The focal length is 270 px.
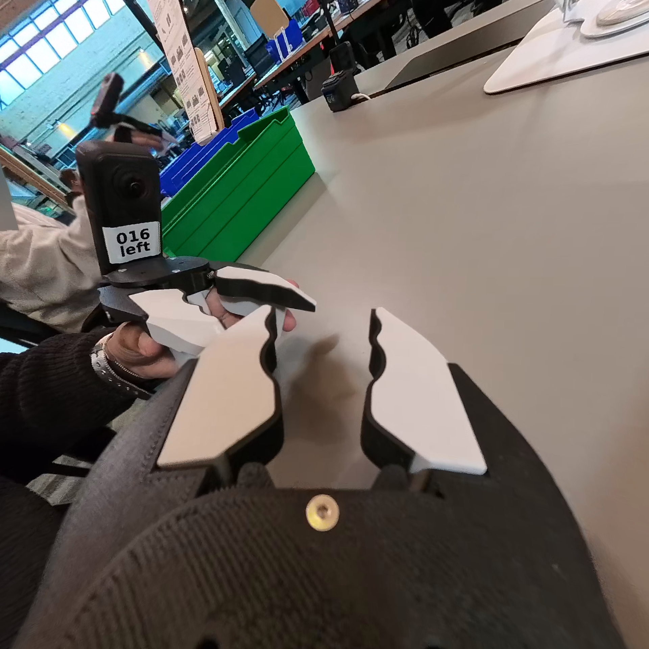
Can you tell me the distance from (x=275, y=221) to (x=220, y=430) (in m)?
0.445

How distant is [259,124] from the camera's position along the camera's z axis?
0.501m

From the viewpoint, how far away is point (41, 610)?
0.042 m

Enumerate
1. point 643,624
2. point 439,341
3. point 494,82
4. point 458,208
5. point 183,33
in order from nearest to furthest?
point 643,624, point 439,341, point 458,208, point 494,82, point 183,33

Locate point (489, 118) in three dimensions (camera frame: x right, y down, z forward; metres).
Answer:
(0.180, -0.225, 0.297)

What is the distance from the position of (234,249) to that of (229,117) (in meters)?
4.755

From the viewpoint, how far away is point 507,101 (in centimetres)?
29.8

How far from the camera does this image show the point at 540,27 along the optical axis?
337 mm

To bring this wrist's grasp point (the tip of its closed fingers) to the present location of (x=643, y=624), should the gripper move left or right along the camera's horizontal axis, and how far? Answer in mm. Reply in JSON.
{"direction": "right", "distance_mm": 107}

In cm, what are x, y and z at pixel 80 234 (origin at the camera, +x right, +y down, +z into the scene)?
(-66.2, -24.6, 74.0)

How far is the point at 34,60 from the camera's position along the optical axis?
4.264 m

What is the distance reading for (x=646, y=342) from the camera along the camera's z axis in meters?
0.129

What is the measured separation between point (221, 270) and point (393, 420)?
0.639 feet

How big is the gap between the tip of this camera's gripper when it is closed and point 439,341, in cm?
9.0

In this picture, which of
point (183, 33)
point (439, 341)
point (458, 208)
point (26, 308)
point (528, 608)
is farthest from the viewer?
point (183, 33)

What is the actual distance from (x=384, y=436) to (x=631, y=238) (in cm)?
20.0

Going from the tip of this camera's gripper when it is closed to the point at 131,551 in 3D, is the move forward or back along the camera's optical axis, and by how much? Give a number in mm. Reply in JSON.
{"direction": "back", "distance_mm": 101}

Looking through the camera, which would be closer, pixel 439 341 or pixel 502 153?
pixel 439 341

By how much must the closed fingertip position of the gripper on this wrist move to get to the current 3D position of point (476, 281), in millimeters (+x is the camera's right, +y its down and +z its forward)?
(110, -24, 50)

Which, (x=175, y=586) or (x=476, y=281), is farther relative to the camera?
(x=476, y=281)

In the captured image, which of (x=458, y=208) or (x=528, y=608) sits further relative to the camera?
(x=458, y=208)

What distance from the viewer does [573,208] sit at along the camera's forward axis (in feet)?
0.613

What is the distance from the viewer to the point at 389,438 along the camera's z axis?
0.069 meters

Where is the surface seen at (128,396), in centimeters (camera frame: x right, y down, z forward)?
(-20.5, 7.5, 28.4)

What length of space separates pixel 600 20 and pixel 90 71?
721.1 cm

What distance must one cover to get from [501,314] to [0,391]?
462 millimetres

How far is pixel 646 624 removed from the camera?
91 mm
